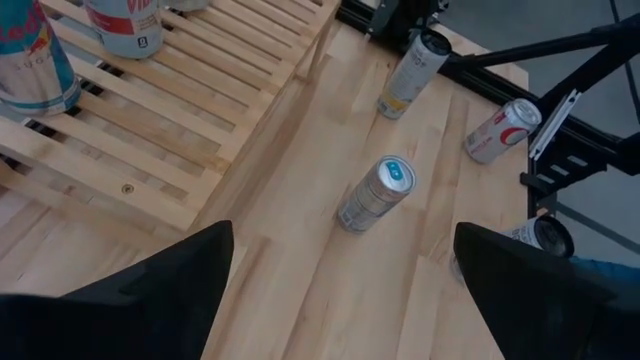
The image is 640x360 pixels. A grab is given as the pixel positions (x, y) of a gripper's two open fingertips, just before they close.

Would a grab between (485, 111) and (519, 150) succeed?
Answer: No

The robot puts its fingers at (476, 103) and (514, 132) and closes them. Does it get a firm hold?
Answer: No

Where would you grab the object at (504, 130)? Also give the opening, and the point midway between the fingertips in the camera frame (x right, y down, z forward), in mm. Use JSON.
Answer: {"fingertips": [[496, 105], [530, 141]], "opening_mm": 83, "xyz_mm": [329, -104, 554]}

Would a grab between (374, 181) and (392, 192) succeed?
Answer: No

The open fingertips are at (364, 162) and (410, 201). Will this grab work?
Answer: Yes

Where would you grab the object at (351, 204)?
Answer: [[363, 165], [405, 207]]

